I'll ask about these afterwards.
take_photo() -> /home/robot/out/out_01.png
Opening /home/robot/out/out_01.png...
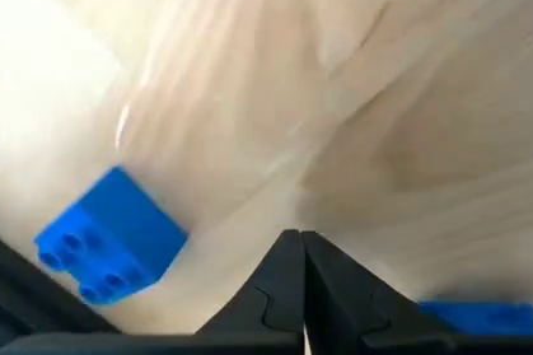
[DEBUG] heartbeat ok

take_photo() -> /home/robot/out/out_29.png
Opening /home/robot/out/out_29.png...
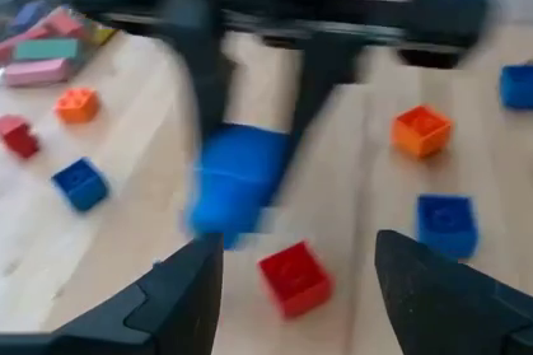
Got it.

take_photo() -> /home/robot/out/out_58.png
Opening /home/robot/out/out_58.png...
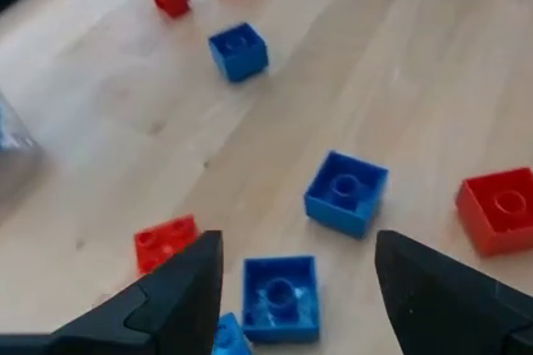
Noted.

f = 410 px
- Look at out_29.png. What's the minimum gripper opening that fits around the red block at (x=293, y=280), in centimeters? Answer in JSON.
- {"estimate_cm": 3.4}
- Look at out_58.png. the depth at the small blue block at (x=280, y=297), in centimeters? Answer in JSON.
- {"estimate_cm": 18.0}
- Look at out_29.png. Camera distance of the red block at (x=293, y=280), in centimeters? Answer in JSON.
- {"estimate_cm": 23.4}
